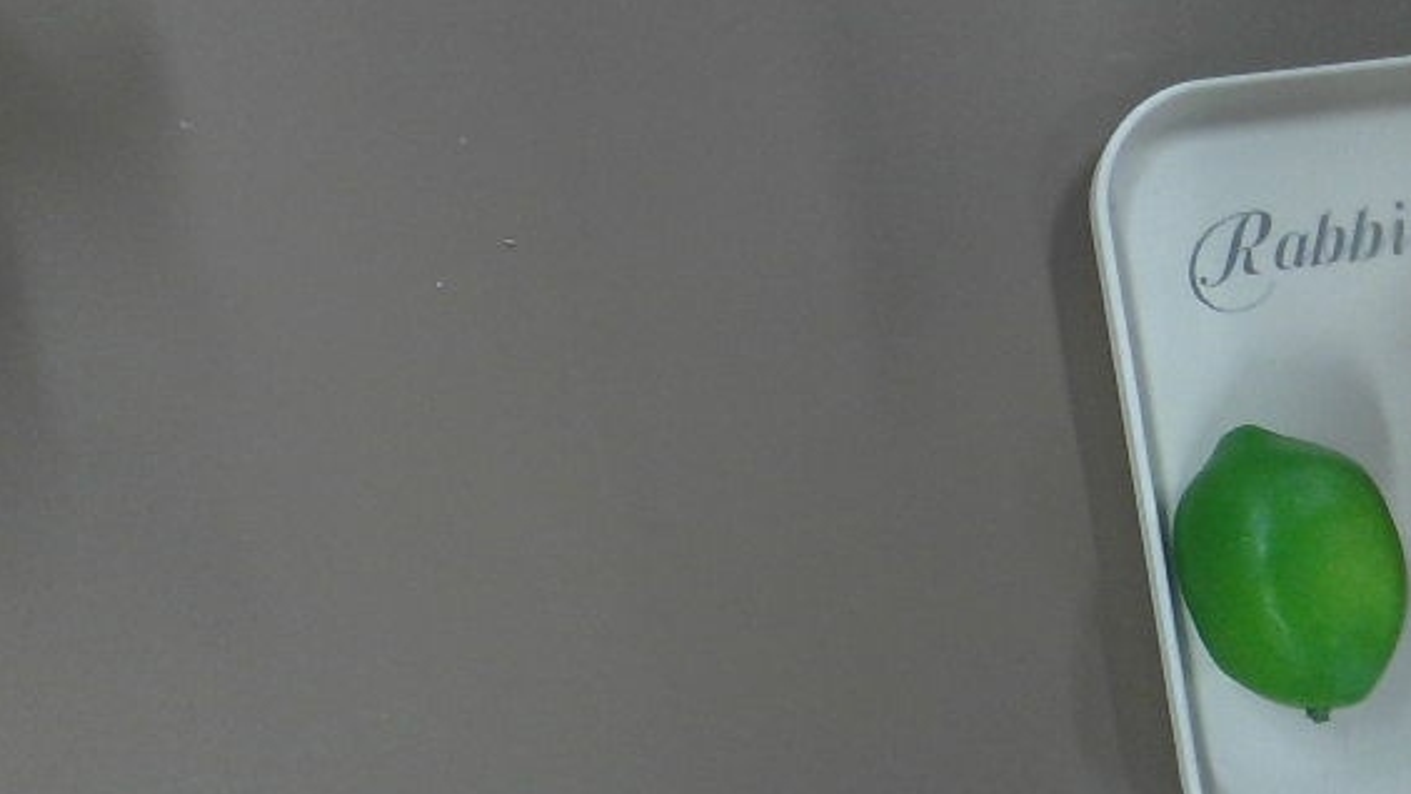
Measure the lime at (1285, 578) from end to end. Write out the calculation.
Actual span ≈ 6.2 cm
Edge pixels: (1235, 680), (1347, 457)
Span in the image = √((1347 − 1235)² + (680 − 457)²) = 250 px
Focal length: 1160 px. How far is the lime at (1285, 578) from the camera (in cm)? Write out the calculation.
Depth = focal length × actual span ÷ span in the image = 1160 × 6.2 ÷ 250 = 28.8 cm
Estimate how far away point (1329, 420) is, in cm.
32.7
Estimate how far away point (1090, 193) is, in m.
0.326
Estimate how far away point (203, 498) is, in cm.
30.7
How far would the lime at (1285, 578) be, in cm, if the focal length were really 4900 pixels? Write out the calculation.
Depth = focal length × actual span ÷ span in the image = 4900 × 6.2 ÷ 250 = 121.5 cm
